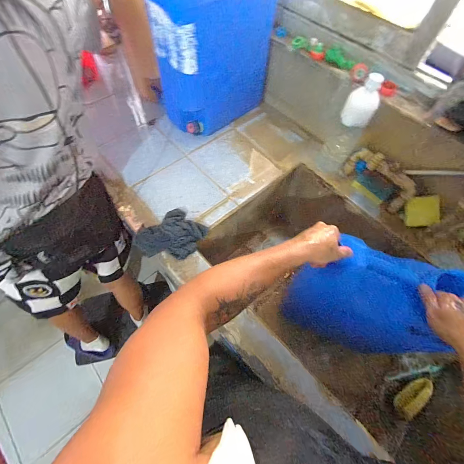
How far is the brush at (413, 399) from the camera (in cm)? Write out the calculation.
Opposite edges: (431, 379), (397, 413)
Actual size parallel to the image plane ≈ 14.6 cm
Apparent size = √((431 − 397)² + (413 − 379)²) = 48 px
Focal length ≈ 250 px
Distance = focal length × actual size ÷ apparent size = 250 × 14.6 ÷ 48 = 76.0 cm
